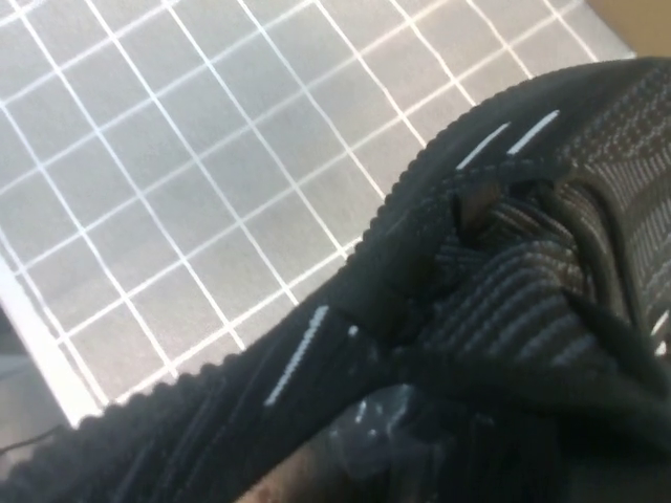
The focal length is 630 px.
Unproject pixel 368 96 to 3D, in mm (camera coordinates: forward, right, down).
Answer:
(383, 25, -98)

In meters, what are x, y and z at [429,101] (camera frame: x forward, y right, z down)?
(0.382, 0.062, -0.096)

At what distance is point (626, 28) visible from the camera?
0.38 metres

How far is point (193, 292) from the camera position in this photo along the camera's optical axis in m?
0.36

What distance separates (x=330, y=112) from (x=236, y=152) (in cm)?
6.2

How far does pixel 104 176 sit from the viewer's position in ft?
1.22

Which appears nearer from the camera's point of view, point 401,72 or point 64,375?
point 64,375

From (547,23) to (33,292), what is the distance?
0.34 meters

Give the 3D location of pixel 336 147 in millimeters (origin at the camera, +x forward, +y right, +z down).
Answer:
(377, 6, -67)

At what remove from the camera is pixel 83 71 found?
1.265 ft

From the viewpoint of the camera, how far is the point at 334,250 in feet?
1.20

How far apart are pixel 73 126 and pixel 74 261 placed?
0.08m

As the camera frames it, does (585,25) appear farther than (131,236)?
Yes

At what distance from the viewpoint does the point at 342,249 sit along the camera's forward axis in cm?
36.4

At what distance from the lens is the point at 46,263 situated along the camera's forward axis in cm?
36.3

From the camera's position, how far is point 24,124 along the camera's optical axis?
0.38m

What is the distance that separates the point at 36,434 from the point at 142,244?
11.8cm

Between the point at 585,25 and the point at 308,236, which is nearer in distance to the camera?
the point at 308,236

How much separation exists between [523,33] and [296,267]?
20.2cm

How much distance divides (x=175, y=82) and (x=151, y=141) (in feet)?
0.13

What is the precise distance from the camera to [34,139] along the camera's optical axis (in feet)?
1.24
